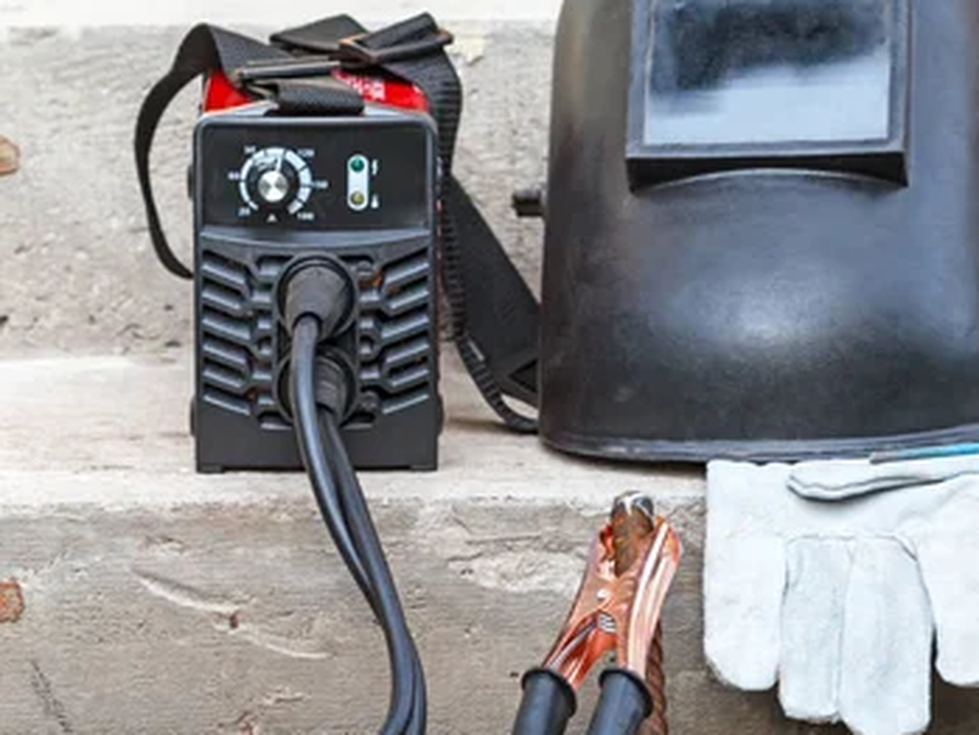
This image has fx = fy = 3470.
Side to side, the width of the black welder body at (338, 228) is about 0.12m.
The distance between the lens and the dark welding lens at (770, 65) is 1.73m.
